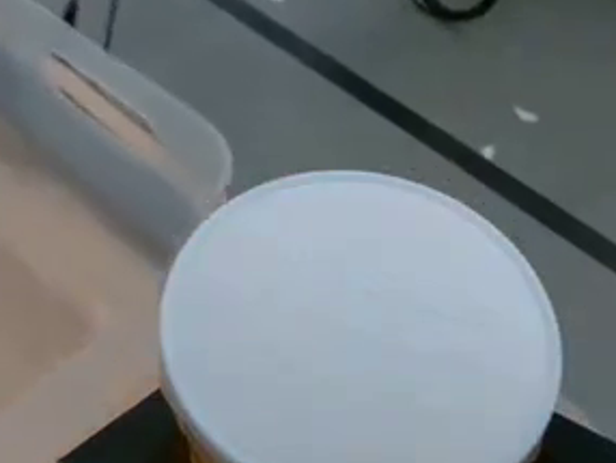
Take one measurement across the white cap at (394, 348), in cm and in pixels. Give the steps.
True size: about 4.5 cm
Edge pixels: (162, 348), (561, 348)
Apparent size = 561 - 162 = 399 px
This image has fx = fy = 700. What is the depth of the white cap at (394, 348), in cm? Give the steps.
Depth = focal length * true size / apparent size = 700 * 4.5 / 399 = 7.9 cm
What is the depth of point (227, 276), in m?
0.081
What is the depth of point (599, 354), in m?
1.308
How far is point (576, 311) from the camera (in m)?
1.360
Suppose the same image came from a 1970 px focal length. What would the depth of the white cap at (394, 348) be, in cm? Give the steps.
Depth = focal length * true size / apparent size = 1970 * 4.5 / 399 = 22.2 cm
